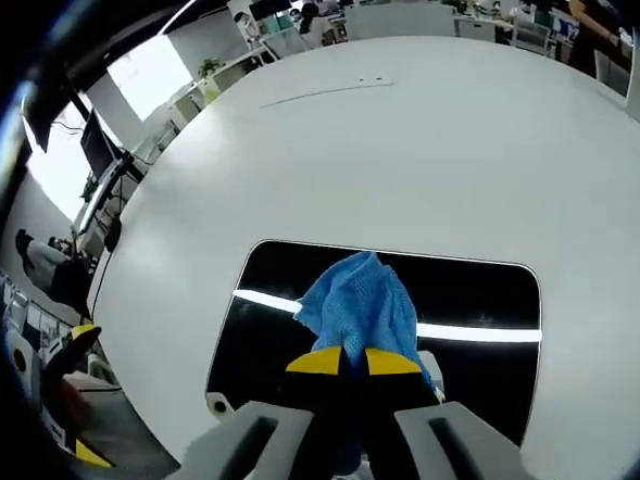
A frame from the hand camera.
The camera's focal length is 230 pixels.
* **closer: the spot at pixel (175, 166) or the spot at pixel (480, 345):** spot at pixel (480, 345)
* **deeper object, the spot at pixel (291, 86) vs the spot at pixel (385, 196):** spot at pixel (291, 86)
* **range to the spot at pixel (371, 61) (m):** 0.439
